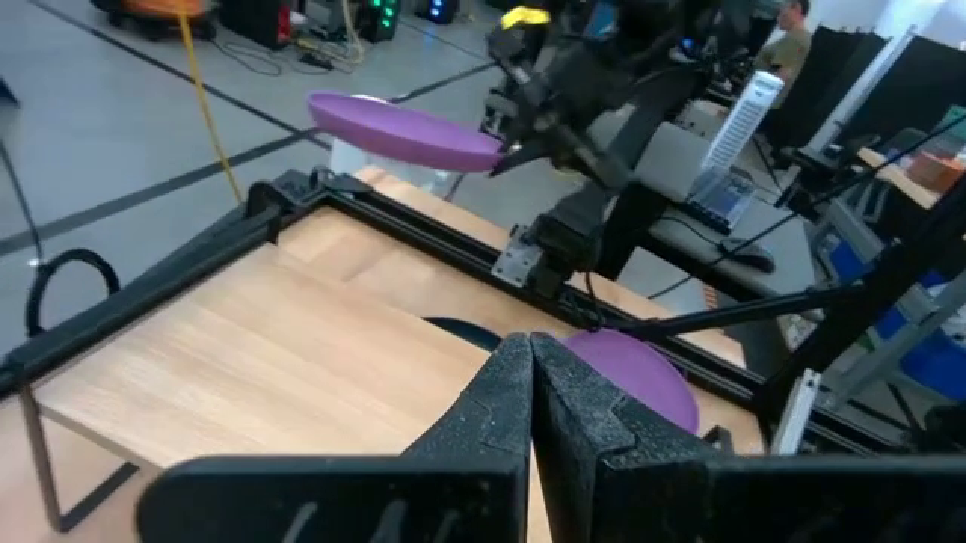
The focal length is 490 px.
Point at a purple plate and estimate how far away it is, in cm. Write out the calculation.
Pixel: (625, 361)
Edge pixels: (584, 332), (698, 411)
Span in the image = √((698 − 584)² + (411 − 332)²) = 139 px
Actual span ≈ 17.5 cm
Depth = focal length × actual span ÷ span in the image = 490 × 17.5 ÷ 139 = 61.7 cm
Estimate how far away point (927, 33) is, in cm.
346.1
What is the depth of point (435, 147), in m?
0.436
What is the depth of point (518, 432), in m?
0.064
